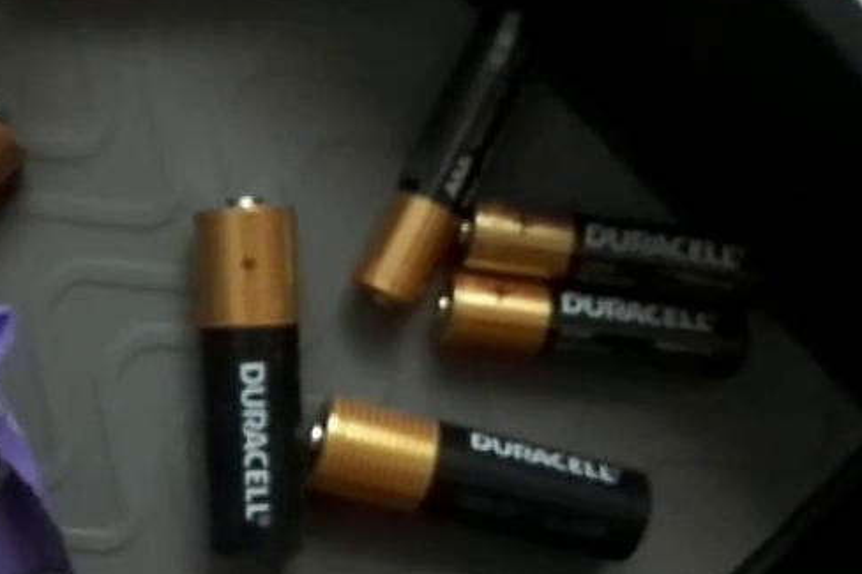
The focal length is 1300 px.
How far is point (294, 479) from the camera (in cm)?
17.9
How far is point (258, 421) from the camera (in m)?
0.176
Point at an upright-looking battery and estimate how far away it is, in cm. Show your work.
Location: (246, 234)
Opposite edges: (242, 196), (256, 555)
Size in pixels = sqrt((256 - 242)**2 + (555 - 196)**2) = 359 px
True size ~ 4.9 cm
Distance = focal length * true size / size in pixels = 1300 * 4.9 / 359 = 17.7 cm
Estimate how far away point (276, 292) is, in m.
0.174
